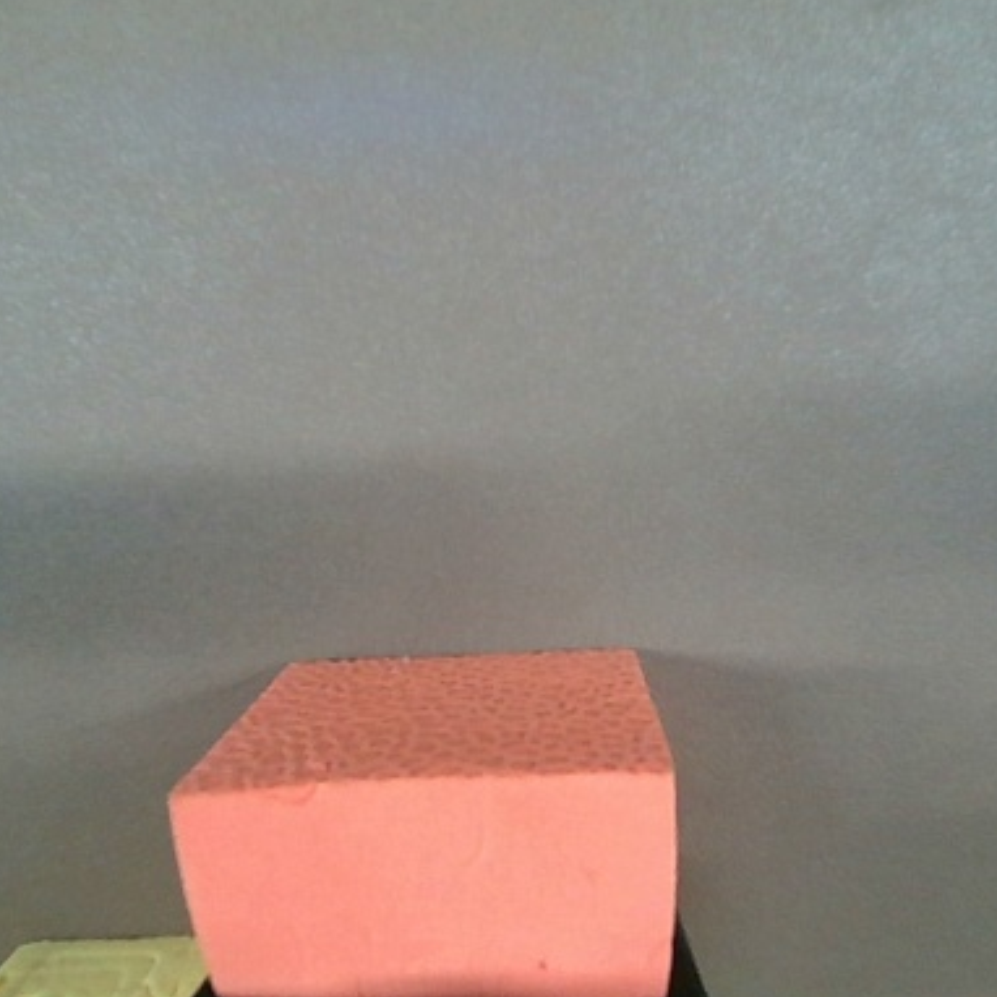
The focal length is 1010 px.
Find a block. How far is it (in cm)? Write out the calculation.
Pixel: (424, 828)
Endpoints: (175, 850), (675, 824)
Span in pixels = √((675 - 175)² + (850 - 824)²) = 501 px
Physical span ≈ 5.9 cm
Depth = focal length × physical span / span in pixels = 1010 × 5.9 / 501 = 11.9 cm
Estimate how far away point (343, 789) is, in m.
0.12
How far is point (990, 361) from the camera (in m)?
0.16
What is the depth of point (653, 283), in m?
0.16
